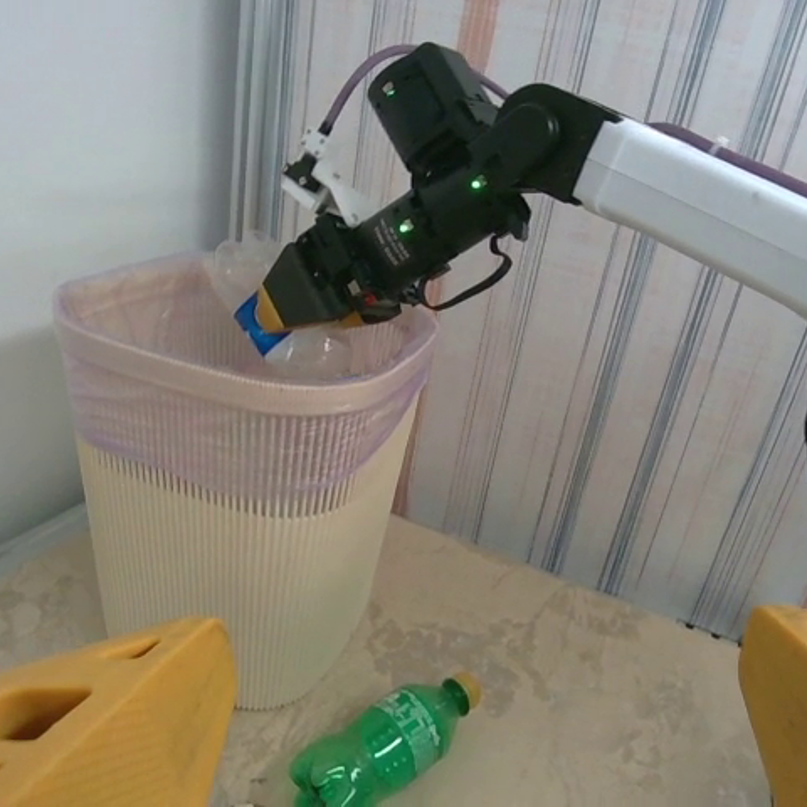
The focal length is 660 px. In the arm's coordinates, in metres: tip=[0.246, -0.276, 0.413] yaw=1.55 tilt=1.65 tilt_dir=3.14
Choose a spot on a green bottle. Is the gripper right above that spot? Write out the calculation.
Green bottle: at (357, 765)
Where the gripper would land: below the image
Offset right in the image: about -0.026 m
Offset up in the image: about 0.245 m
Image right, in the arm's axes = (cos(yaw), sin(yaw)) = (cos(1.55), sin(1.55)) = (0.021, 1.000)
Image up, in the arm's axes = (-sin(yaw), cos(yaw)) = (-1.000, 0.021)
Move = offset right * image right + offset up * image up = -0.026 * (0.021, 1.000) + 0.245 * (-1.000, 0.021) = (-0.246, -0.021) m
Target = tip + move = (0.246, -0.276) + (-0.246, -0.021) = (0.000, -0.297) m
Length of the move = sqrt((-0.246)^2 + (-0.021)^2) = 0.247 m
Lined up (within 0.02 m)? 0.247 >= 0.02, so no
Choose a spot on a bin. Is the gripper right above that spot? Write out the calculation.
Bin: at (241, 483)
Where the gripper would land: below the image
Offset right in the image: about -0.131 m
Offset up in the image: about 0.304 m
Image right, in the arm's axes = (cos(yaw), sin(yaw)) = (cos(1.55), sin(1.55)) = (0.021, 1.000)
Image up, in the arm's axes = (-sin(yaw), cos(yaw)) = (-1.000, 0.021)
Move = offset right * image right + offset up * image up = -0.131 * (0.021, 1.000) + 0.304 * (-1.000, 0.021) = (-0.307, -0.125) m
Target = tip + move = (0.246, -0.276) + (-0.307, -0.125) = (-0.061, -0.401) m
Length of the move = sqrt((-0.307)^2 + (-0.125)^2) = 0.331 m
Lined up (within 0.02 m)? 0.331 >= 0.02, so no
